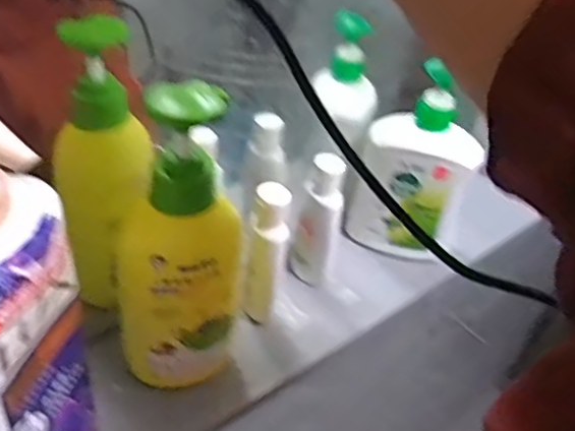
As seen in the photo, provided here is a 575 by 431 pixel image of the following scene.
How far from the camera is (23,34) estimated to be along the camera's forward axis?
0.536 metres

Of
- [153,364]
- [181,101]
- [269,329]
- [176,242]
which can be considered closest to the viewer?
[181,101]

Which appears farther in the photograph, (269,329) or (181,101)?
(269,329)

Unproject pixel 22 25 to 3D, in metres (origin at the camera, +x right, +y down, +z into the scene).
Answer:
(-0.245, -0.176, 0.534)

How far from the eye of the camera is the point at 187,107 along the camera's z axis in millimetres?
308

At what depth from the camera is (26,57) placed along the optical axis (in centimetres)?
54.5

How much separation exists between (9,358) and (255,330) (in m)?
0.250

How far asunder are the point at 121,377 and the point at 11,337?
18.0 centimetres

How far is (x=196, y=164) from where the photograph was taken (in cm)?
33.7

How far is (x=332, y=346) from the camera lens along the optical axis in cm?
49.5

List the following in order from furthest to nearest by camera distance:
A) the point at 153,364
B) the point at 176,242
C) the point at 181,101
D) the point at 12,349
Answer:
the point at 153,364
the point at 176,242
the point at 181,101
the point at 12,349

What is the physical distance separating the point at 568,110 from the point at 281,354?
340 millimetres

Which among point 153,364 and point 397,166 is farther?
point 397,166

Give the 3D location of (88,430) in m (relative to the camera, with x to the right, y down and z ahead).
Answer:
(-0.126, 0.136, 0.367)

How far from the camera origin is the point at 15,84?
550mm

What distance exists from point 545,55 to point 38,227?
20.7 cm

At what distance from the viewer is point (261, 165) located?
529 millimetres

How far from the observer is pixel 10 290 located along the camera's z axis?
24.2cm

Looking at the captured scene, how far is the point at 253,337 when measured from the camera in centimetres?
48.3

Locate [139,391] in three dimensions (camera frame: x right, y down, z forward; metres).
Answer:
(-0.108, 0.129, 0.427)

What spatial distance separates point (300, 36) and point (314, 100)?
1.059ft

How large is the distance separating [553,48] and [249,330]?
1.190 ft

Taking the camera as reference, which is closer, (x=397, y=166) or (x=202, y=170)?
(x=202, y=170)
